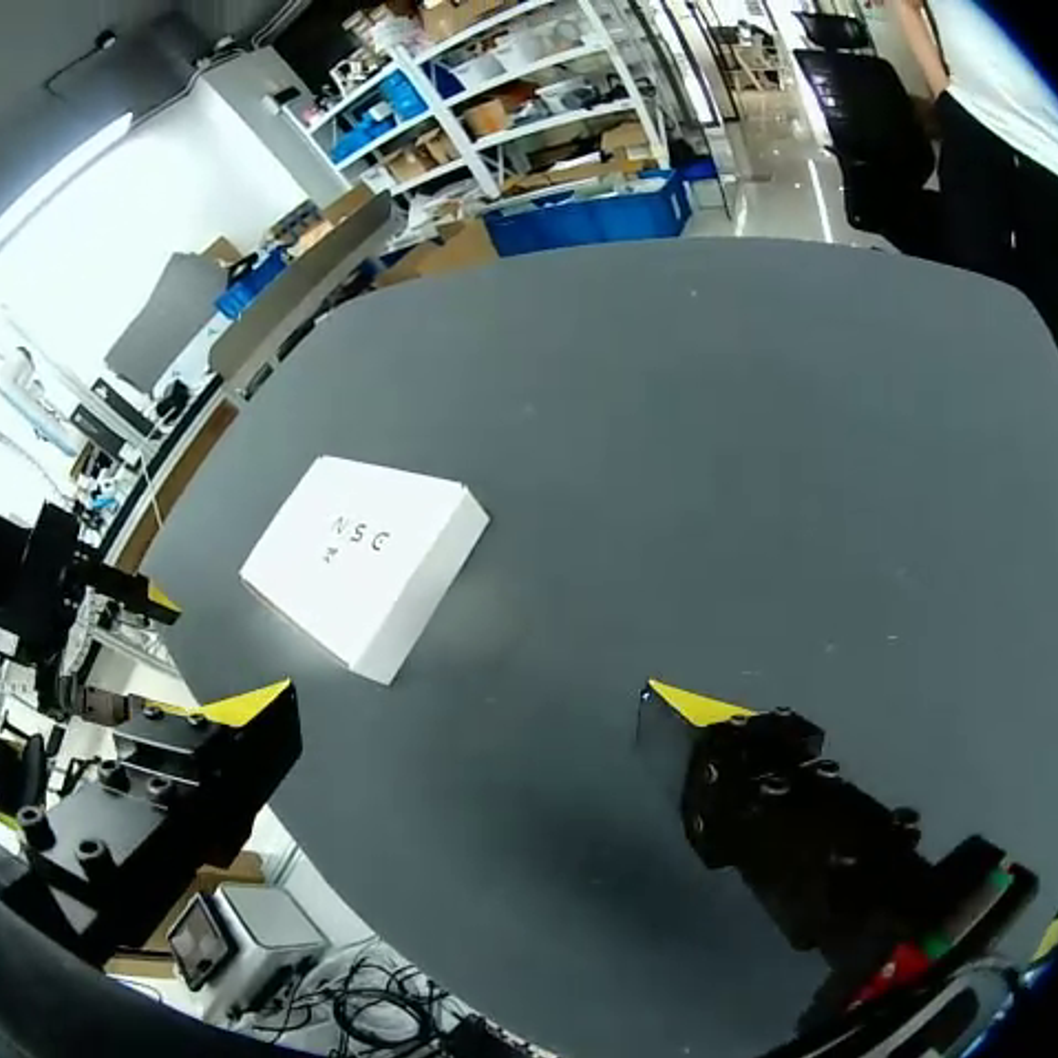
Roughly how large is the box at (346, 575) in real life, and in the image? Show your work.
True size ≈ 13.9 cm
Opposite edges: (310, 635), (409, 473)
Size in the image = √((409 − 310)² + (635 − 473)²) = 190 px
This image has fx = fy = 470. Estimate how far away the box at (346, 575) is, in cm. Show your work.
Distance from the camera = focal length × true size / size in the image = 470 × 13.9 / 190 = 34.4 cm
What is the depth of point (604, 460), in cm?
31.6
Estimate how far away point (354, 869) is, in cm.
23.1
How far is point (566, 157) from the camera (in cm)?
219.4
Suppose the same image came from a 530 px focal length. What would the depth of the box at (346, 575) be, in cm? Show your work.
Distance from the camera = focal length × true size / size in the image = 530 × 13.9 / 190 = 38.8 cm
